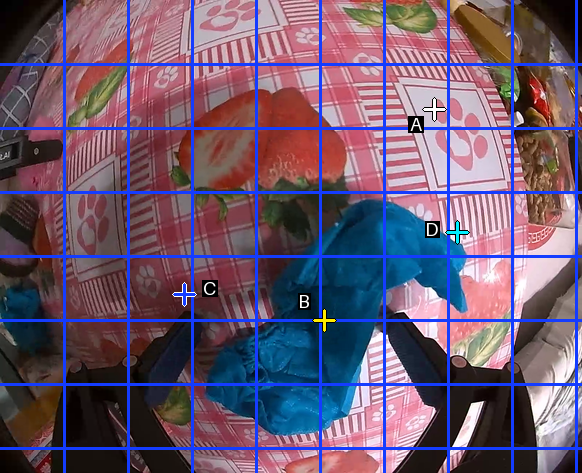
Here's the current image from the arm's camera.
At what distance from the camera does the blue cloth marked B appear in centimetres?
8.4
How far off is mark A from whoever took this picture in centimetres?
9.4
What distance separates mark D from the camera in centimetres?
10.2
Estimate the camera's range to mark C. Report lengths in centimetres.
10.9
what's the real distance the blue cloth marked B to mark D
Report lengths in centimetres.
9.0
